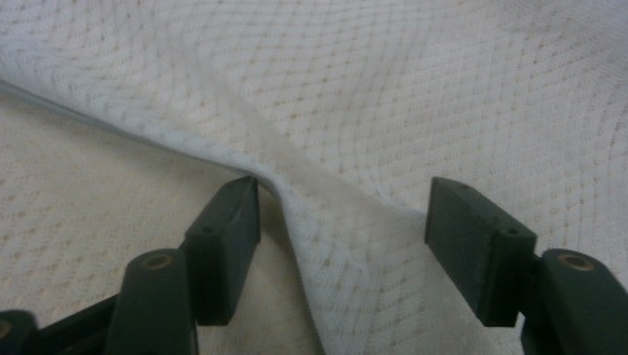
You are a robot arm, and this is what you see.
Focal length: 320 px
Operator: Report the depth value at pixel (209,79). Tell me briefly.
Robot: From where the picture was taken, pixel (209,79) is about 116 mm away.
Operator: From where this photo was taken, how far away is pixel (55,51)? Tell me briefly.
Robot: Seen from the camera, pixel (55,51) lies at a depth of 111 mm.
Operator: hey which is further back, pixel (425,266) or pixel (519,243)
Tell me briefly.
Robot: Comparing pixel (425,266) with pixel (519,243), the object at greater depth is pixel (425,266).
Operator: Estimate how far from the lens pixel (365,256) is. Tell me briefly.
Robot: Seen from the camera, pixel (365,256) lies at a depth of 95 mm.
